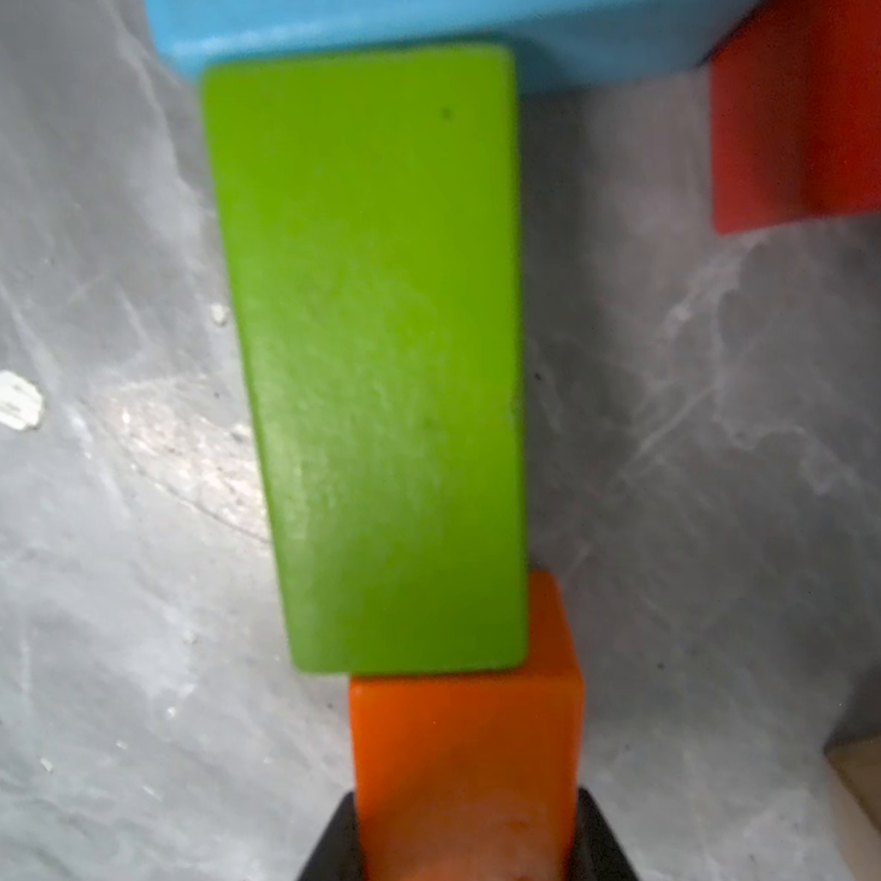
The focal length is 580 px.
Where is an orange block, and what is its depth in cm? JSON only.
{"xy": [466, 745], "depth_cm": 7.5}
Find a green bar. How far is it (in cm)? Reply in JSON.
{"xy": [415, 541], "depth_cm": 6.6}
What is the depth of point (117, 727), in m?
0.112
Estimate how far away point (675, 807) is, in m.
0.114
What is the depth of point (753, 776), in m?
0.112
